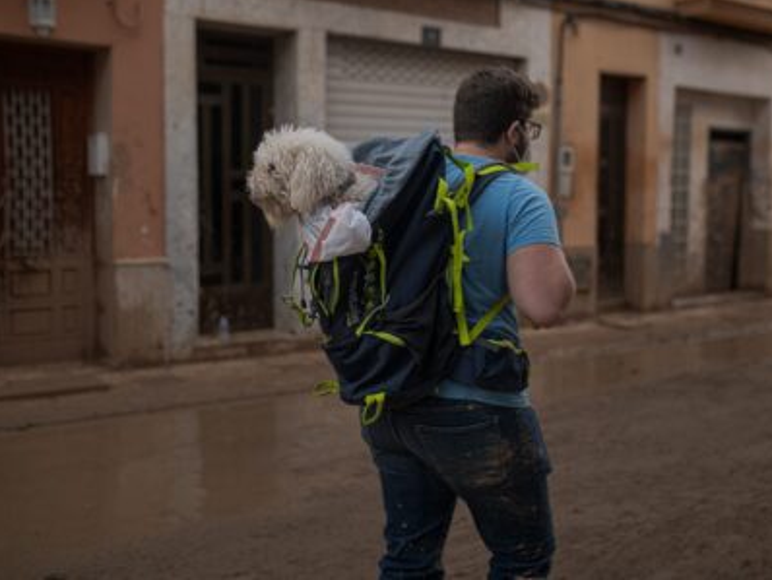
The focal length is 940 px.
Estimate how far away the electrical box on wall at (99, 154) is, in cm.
776.6
